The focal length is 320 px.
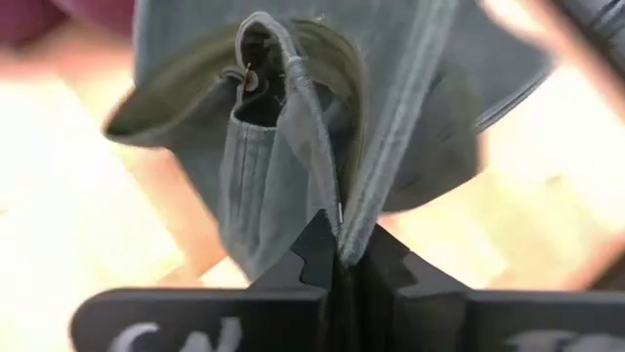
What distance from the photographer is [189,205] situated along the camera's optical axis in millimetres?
232

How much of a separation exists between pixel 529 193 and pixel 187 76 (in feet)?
0.90

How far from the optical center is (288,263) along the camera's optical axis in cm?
6.9

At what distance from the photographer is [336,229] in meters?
0.09

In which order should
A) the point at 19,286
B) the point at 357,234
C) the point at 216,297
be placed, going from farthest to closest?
the point at 19,286
the point at 357,234
the point at 216,297

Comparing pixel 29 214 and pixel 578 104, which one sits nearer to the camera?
pixel 29 214

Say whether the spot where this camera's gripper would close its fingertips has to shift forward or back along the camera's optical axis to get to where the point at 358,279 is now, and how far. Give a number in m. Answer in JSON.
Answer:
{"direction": "back", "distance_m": 0.026}

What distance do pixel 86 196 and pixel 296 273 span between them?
0.737 feet

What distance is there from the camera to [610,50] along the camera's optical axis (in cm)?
28.4

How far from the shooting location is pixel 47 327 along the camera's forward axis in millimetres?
208

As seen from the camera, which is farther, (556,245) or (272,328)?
(556,245)

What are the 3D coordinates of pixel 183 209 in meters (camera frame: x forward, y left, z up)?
(0.231, 0.093, -0.023)

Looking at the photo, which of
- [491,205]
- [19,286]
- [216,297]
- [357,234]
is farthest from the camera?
[491,205]

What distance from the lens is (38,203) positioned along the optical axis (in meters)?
0.22

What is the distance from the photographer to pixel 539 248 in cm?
25.6

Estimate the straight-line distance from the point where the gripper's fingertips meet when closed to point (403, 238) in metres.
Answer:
0.15

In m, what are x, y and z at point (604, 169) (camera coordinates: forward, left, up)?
(0.276, -0.258, 0.007)

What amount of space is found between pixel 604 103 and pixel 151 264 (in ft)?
1.33

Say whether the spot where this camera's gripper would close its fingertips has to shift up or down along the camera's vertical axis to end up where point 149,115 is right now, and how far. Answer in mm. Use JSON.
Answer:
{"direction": "up", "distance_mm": 51}

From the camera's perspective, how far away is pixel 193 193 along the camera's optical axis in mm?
233

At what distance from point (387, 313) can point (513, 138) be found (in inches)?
10.58

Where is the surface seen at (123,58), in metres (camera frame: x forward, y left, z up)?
(0.246, 0.146, 0.094)

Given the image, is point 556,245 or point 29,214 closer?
point 29,214

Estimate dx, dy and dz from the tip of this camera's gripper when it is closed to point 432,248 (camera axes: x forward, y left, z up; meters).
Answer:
(0.137, -0.084, -0.037)

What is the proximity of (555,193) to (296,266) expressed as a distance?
291 mm

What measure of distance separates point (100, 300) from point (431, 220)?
9.70 inches

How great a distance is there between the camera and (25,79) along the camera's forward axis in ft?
0.77
